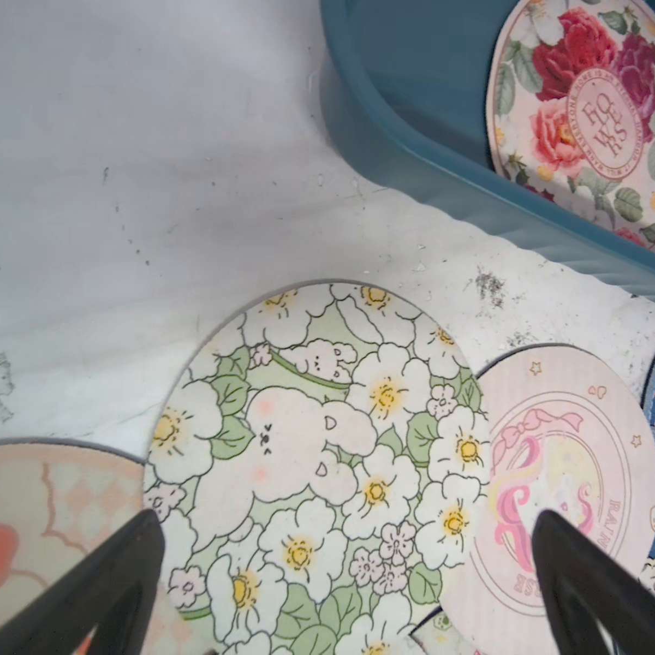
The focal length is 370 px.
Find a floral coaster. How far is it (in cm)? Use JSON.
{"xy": [315, 481], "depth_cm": 18.5}
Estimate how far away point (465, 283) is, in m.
0.212
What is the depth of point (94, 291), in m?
0.156
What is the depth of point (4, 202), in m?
0.147
